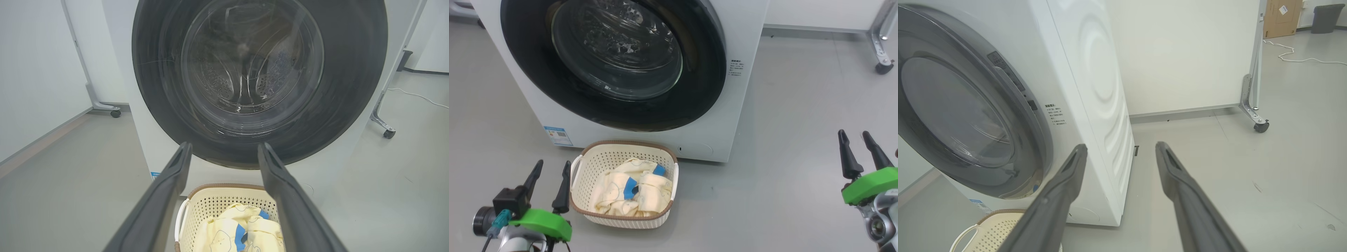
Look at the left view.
Is distance camera to the surface at (70, 57) smaller than 20 in? Write 1 for yes and 0 for no. Answer: 0
Depth reading at the surface at (357, 93) (inches)? Answer: 13.1
Compute the depth of the door near (350, 70) in camera coordinates. (Unit: inches) Answer: 12.6
